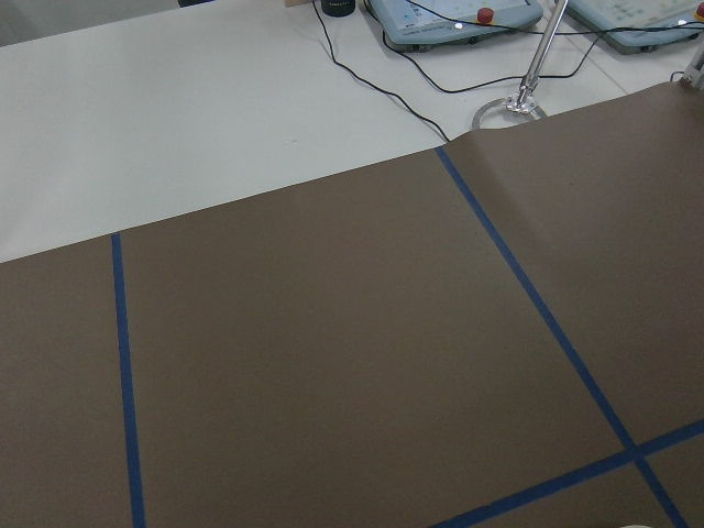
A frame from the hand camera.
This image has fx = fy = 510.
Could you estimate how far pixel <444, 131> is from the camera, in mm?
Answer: 814
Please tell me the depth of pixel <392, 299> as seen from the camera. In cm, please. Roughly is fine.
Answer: 52
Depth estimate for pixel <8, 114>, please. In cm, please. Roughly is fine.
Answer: 89
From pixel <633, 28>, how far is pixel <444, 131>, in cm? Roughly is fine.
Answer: 41
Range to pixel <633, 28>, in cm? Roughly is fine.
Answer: 90
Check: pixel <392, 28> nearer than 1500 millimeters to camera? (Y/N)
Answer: Y
